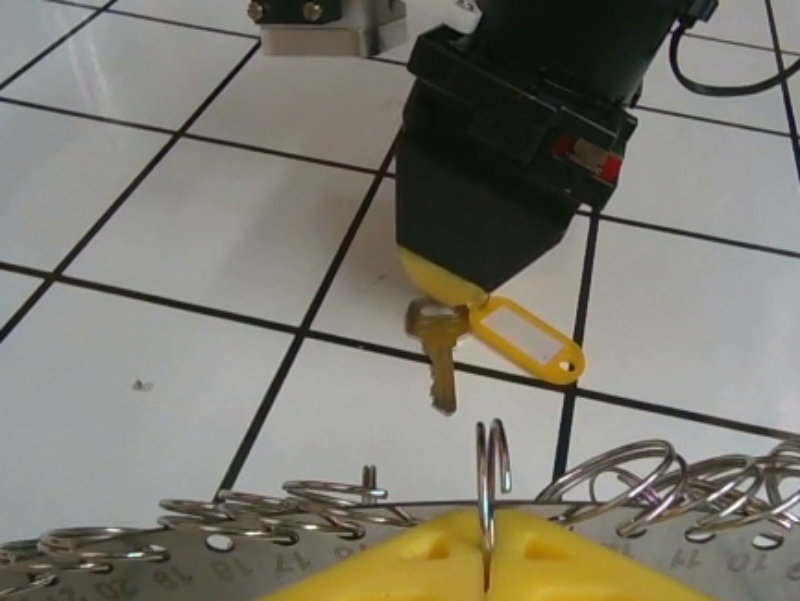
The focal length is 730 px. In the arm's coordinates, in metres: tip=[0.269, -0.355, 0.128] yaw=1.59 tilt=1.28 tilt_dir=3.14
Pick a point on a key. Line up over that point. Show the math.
Key: pixel (436, 324)
Spot straight below the gripper: below the picture
Offset right in the picture: about -0.009 m
Offset up in the picture: about 0.146 m
Picture right, in the arm's axes = (cos(yaw), sin(yaw)) = (cos(1.59), sin(1.59)) = (-0.019, 1.000)
Picture up, in the arm's axes = (-sin(yaw), cos(yaw)) = (-1.000, -0.019)
Move = offset right * picture right + offset up * picture up = -0.009 * (-0.019, 1.000) + 0.146 * (-1.000, -0.019) = (-0.146, -0.012) m
Goal = tip + move = (0.269, -0.355) + (-0.146, -0.012) = (0.123, -0.367) m
Distance to move = sqrt((-0.146)^2 + (-0.012)^2) = 0.146 m
Lined up before the move (within 0.02 m)? 0.146 >= 0.02, so no
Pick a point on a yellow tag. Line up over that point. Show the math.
Yellow tag: pixel (503, 324)
Spot straight below the gripper: below the picture
Offset right in the picture: about 0.016 m
Offset up in the picture: about 0.148 m
Picture right, in the arm's axes = (cos(yaw), sin(yaw)) = (cos(1.59), sin(1.59)) = (-0.019, 1.000)
Picture up, in the arm's axes = (-sin(yaw), cos(yaw)) = (-1.000, -0.019)
Move = offset right * picture right + offset up * picture up = 0.016 * (-0.019, 1.000) + 0.148 * (-1.000, -0.019) = (-0.148, 0.013) m
Goal = tip + move = (0.269, -0.355) + (-0.148, 0.013) = (0.121, -0.342) m
Distance to move = sqrt((-0.148)^2 + 0.013^2) = 0.149 m
Lined up before the move (within 0.02 m)? 0.149 >= 0.02, so no
